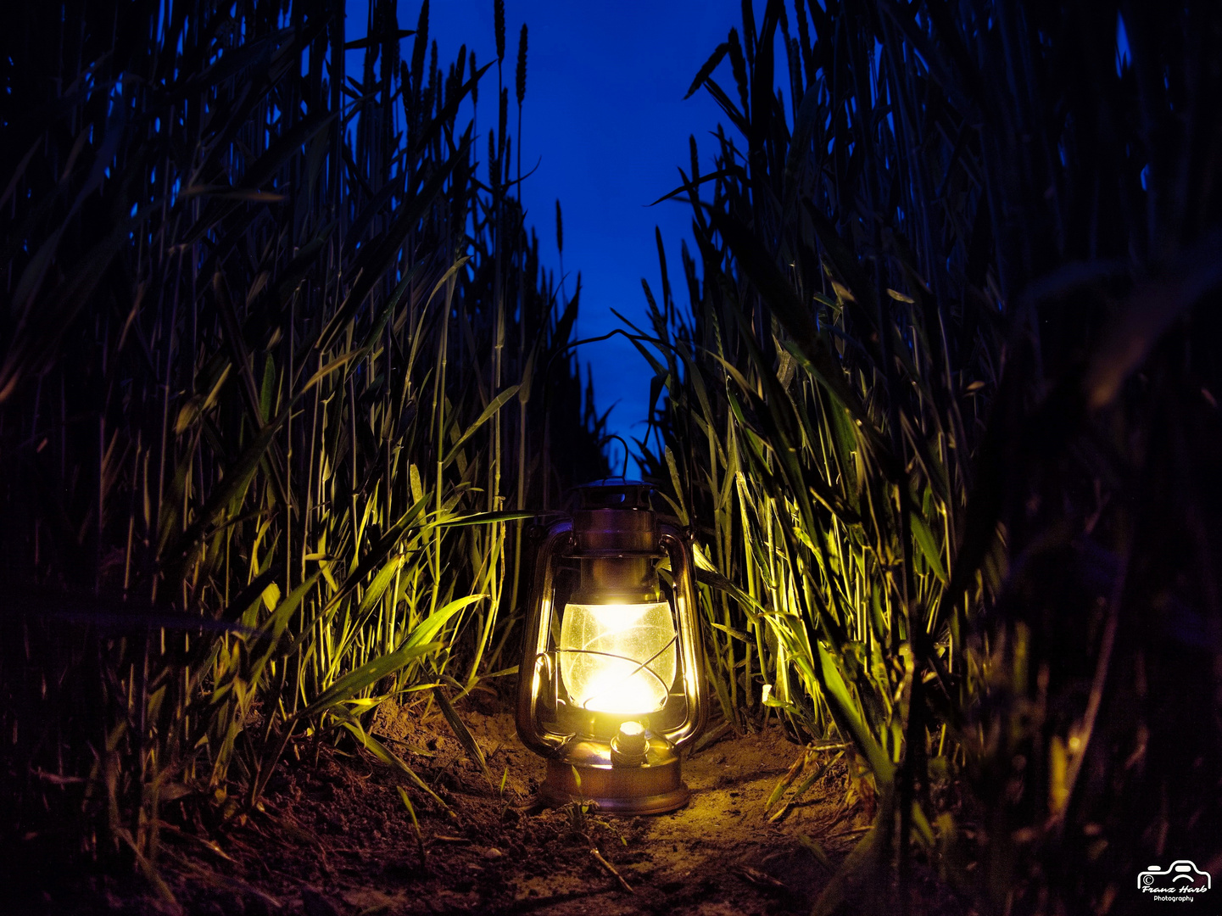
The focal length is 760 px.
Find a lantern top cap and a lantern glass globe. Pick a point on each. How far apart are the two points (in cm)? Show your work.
Lantern top cap: pixel (614, 494), depth ≈ 57.1 cm
Lantern glass globe: pixel (617, 656), depth ≈ 58.8 cm
Gap across the image ≈ 12.5 cm
Depth gap = 58.8 - 57.1 = 1.7 cm
Total distance = √(gap across the image² + depth gap²) = √(12.5² + 1.7²) = 12.6 cm
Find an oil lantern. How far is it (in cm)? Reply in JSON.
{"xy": [612, 656], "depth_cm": 58.4}
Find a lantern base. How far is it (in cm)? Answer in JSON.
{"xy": [615, 780], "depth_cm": 52.4}
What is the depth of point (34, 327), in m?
0.315
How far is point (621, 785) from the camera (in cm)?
52.3
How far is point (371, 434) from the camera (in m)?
0.546
